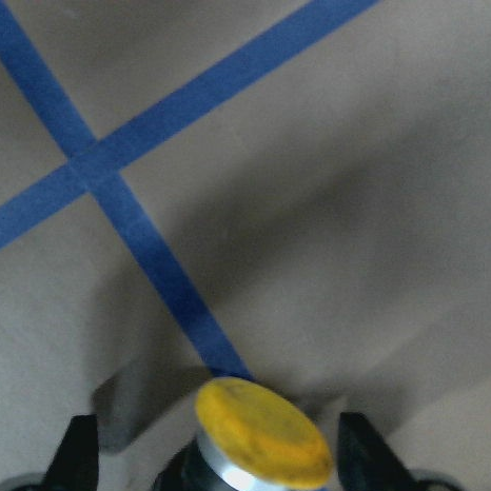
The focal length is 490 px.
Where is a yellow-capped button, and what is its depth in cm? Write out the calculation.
Position in the image: (257, 427)
Opposite edges: (198, 395), (329, 473)
Size in the image = sqrt((329 - 198)^2 + (473 - 395)^2) = 152 px
Actual size ≈ 3.8 cm
Distance = focal length * actual size / size in the image = 490 * 3.8 / 152 = 12.2 cm
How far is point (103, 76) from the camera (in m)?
0.13
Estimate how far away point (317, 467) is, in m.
0.12
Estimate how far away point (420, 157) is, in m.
0.14
